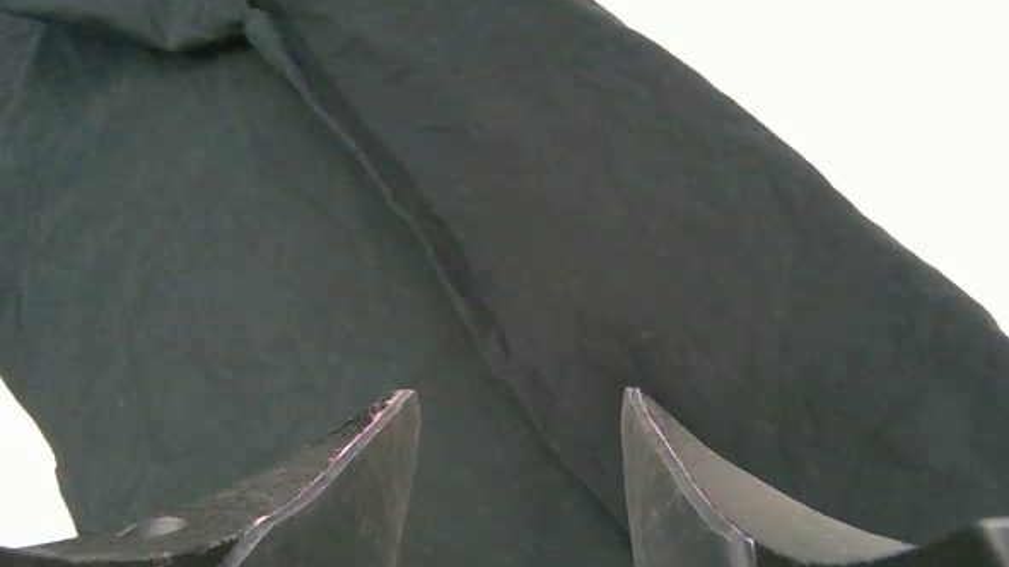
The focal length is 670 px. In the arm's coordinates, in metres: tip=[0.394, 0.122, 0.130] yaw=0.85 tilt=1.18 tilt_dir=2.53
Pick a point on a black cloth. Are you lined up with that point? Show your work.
Black cloth: pixel (335, 161)
Where the gripper would land if lowered vertically: (599, 458)
Offset right in the picture ≈ -0.124 m
Offset up in the picture ≈ 0.140 m
Picture right, in the arm's axes = (cos(yaw), sin(yaw)) = (cos(0.85), sin(0.85)) = (0.660, 0.751)
Picture up, in the arm's axes = (-sin(yaw), cos(yaw)) = (-0.751, 0.660)
Move = offset right × picture right + offset up × picture up = -0.124 × (0.660, 0.751) + 0.140 × (-0.751, 0.660) = (-0.187, -0.001) m
Target = tip + move = (0.394, 0.122) + (-0.187, -0.001) = (0.207, 0.121) m
Distance to move = √((-0.187)² + (-0.001)²) = 0.187 m
Lined up (within 0.02 m)? 0.187 ≥ 0.02, so no
